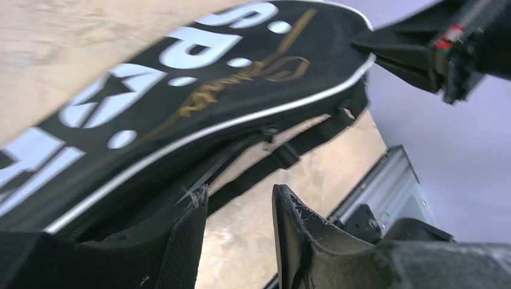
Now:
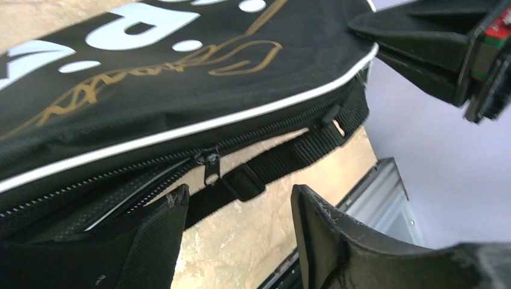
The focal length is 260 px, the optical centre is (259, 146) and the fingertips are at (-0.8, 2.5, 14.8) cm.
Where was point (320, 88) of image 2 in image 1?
[336, 87]
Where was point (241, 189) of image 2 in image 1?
[283, 159]
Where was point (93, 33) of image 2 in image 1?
[164, 56]
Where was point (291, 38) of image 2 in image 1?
[313, 53]
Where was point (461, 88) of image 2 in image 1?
[432, 80]
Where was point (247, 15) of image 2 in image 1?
[278, 36]
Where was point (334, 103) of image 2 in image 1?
[344, 96]
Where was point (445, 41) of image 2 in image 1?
[414, 50]
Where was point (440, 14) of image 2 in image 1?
[413, 31]
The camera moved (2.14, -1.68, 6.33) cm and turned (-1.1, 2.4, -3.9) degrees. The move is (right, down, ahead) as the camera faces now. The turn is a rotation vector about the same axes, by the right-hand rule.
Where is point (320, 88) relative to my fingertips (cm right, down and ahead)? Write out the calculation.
Match in image 1: (336, 87)
Lens distortion: small
Without the rotation = (336, 87) rotated by (1.1, -2.4, 3.9) degrees = (329, 87)
Shift in x = 329 − 320 = 9 px, too small to triangulate
Depth ≈ 13.6 cm
Right of the camera = (x − centre x) × depth ÷ focal length = (320 − 259) × 13.6 ÷ 260 = 3.2 cm
Down from the camera = (y − centre y) × depth ÷ focal length = (88 − 146) × 13.6 ÷ 260 = -3.0 cm
Offset = (right, down, depth) − fingertips = (3.2, -3.0, 13.6) − (-0.8, 2.5, 14.8) = (4.0, -5.5, -1.2) cm
Between the fingers? no
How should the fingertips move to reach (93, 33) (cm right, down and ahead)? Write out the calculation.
Match in image 1: (164, 56)
Lens distortion: small
Without the rotation = (164, 56) rotated by (1.1, -2.4, 3.9) degrees = (157, 42)
Shift in x = 157 − 93 = 64 px
Pixels from centre = 157 − 259 = -102 px
Depth = (focal length × move right − pixels from centre × move ahead) ÷ shift = (260 × 2.14 − (-102) × 6.33) ÷ 64 = (556.4 − (-645.66)) ÷ 64 = 1202.06 ÷ 64 = 18.8 cm
Right of the camera ≈ -12.2 cm
Down from the camera ≈ -8.3 cm
Offset = (right, down, depth) − fingertips = (-12.2, -8.3, 18.8) − (-0.8, 2.5, 14.8) = (-11.4, -10.8, 4.0) cm
Between the fingers? no
